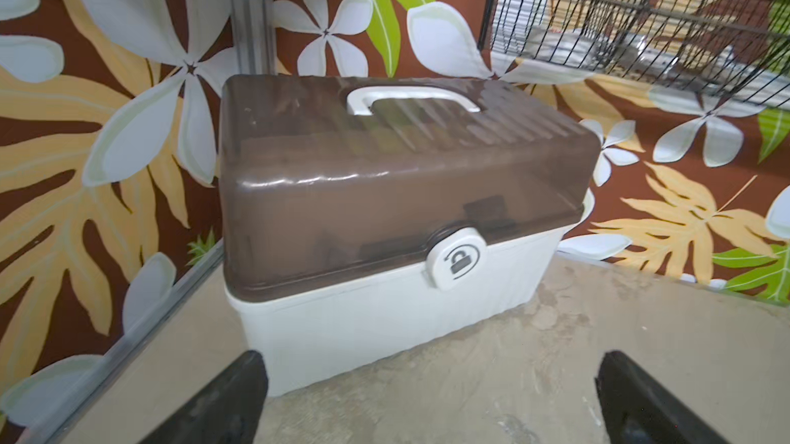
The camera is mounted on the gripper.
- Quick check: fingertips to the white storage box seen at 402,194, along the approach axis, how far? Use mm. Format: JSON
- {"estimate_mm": 140}
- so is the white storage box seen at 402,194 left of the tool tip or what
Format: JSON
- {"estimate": true}
